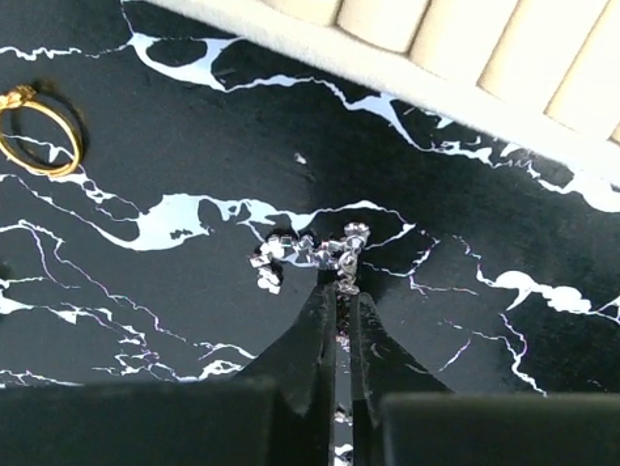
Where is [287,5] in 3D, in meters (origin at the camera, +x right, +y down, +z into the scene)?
(-0.004, -0.043, 0.096)

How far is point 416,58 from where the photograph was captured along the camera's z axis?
0.322ft

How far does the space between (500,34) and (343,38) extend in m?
0.030

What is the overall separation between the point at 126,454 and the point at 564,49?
0.098 m

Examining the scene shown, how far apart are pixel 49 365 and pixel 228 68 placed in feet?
0.431

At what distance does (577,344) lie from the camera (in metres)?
0.146

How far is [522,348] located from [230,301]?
0.091 meters

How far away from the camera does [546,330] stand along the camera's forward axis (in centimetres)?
14.5

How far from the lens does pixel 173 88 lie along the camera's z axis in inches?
4.98

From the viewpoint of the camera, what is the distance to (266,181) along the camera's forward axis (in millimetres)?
135

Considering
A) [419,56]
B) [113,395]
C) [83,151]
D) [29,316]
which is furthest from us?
[29,316]

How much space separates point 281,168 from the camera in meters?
0.133

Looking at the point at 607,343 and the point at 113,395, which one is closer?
the point at 113,395

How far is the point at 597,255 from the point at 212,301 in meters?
0.112

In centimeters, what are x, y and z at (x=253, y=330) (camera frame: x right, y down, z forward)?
(-1.8, 3.1, 16.4)

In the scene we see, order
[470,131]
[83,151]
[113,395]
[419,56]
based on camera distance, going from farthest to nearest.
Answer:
[83,151] > [470,131] > [419,56] > [113,395]

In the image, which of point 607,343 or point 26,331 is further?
point 26,331

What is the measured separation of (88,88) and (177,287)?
0.061 m

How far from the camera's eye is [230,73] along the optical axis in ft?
0.402

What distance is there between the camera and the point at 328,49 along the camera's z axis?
0.296ft

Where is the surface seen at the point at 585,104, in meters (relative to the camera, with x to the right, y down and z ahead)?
(0.055, -0.026, 0.096)

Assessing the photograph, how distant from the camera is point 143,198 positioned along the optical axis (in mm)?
145
